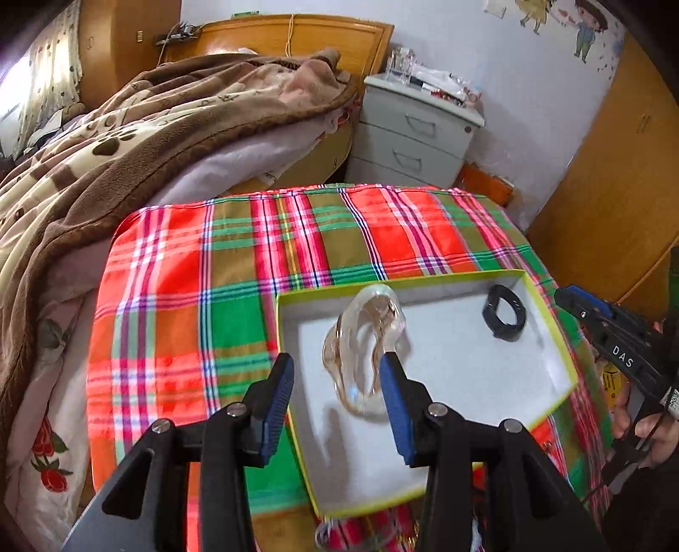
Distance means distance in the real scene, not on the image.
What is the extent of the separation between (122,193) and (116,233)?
123mm

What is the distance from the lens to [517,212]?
1132 millimetres

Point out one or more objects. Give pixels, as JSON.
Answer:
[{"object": "white box", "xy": [552, 384]}]

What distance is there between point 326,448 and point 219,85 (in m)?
1.045

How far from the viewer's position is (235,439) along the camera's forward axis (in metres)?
0.065

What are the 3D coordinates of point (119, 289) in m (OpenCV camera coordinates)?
(-0.204, -0.003, 0.184)

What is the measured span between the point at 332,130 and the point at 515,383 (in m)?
0.787

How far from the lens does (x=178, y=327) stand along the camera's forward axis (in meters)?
0.180

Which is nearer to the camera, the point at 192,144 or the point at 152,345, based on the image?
the point at 152,345

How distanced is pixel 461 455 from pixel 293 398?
132 mm

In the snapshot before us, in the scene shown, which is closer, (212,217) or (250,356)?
(250,356)

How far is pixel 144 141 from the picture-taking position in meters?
0.295

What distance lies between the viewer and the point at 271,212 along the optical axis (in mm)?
270

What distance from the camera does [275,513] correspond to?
0.394 ft

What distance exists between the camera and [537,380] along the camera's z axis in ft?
0.664

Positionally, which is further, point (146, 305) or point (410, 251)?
point (410, 251)

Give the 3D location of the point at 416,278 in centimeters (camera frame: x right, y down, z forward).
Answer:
(6.7, -1.1, 20.8)

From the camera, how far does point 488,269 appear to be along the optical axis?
284 mm
